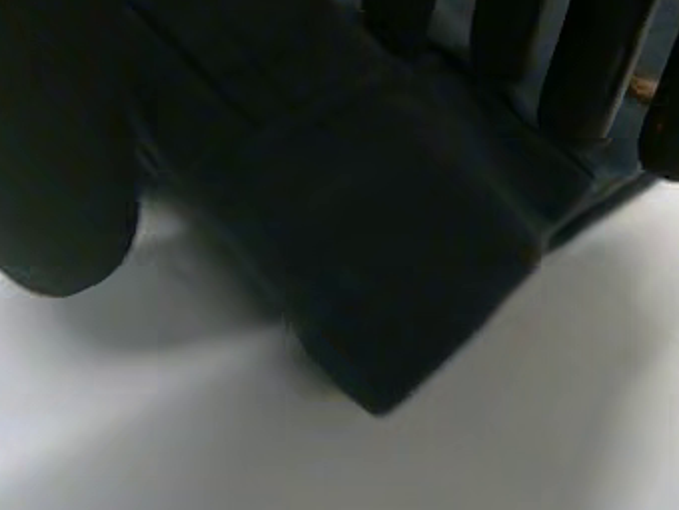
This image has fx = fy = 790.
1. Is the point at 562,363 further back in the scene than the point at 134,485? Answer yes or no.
yes
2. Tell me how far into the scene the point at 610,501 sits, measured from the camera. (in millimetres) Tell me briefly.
The scene depth at the point at 610,501 is 120 millimeters.
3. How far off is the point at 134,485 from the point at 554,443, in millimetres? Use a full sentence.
The distance of the point at 554,443 from the point at 134,485 is about 65 millimeters.
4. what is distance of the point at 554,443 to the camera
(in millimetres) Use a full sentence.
The point at 554,443 lies at roughly 126 millimeters from the camera.
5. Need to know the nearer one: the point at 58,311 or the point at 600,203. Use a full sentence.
Looking at the point at 58,311 and the point at 600,203, the camera sits closer to the point at 58,311.
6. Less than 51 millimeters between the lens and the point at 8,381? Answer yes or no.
no
